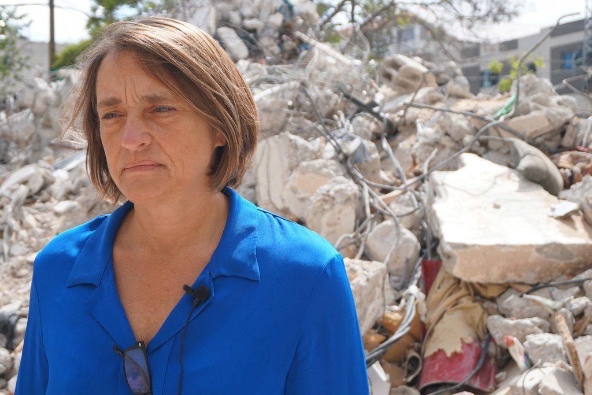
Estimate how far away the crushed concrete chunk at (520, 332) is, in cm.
312.5
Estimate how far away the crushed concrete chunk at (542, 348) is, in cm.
285.4
